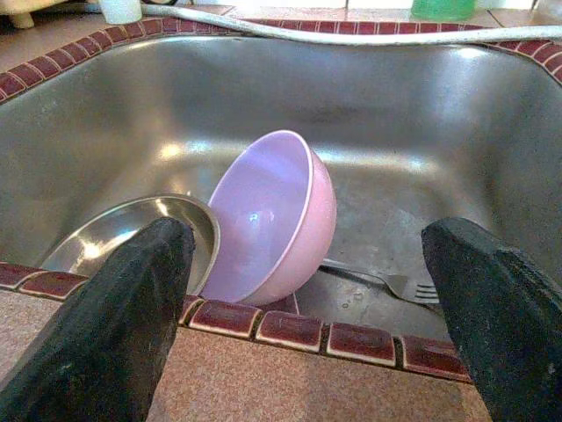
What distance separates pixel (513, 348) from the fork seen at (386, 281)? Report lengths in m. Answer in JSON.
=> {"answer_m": 0.24}
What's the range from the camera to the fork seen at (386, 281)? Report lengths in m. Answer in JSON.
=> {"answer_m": 0.30}
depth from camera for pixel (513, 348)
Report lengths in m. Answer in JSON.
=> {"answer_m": 0.07}
